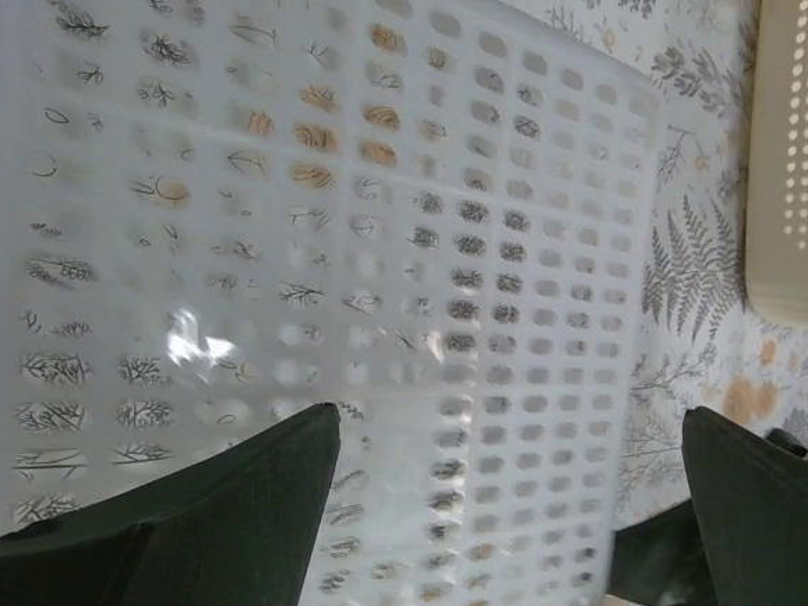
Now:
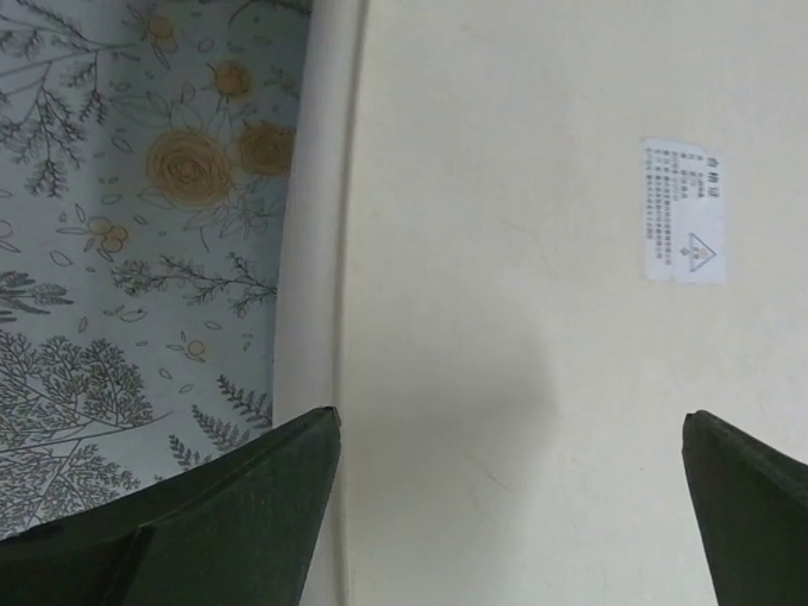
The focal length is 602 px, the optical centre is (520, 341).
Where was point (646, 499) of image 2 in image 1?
out of view
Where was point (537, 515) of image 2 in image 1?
out of view
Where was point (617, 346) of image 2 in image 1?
out of view
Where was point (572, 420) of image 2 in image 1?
out of view
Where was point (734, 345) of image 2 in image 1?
out of view
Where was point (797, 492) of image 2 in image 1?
on the gripper
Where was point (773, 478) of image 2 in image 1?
on the gripper
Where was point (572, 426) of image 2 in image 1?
out of view
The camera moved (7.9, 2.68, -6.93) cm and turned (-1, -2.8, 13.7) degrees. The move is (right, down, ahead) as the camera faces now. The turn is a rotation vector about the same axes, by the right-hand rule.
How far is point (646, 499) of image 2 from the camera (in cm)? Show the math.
Match in image 1: out of view, so can't triangulate
Depth ~ 19.1 cm
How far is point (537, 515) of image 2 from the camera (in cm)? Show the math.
Match in image 1: out of view, so can't triangulate
Depth ~ 17.7 cm
